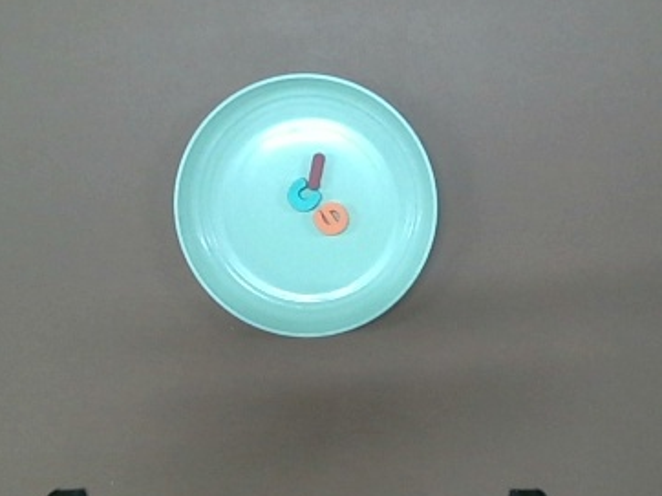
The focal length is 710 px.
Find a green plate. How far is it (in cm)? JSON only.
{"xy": [236, 257], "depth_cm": 55.0}
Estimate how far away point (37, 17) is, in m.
0.543
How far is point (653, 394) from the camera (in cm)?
56.4
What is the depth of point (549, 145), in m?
0.544
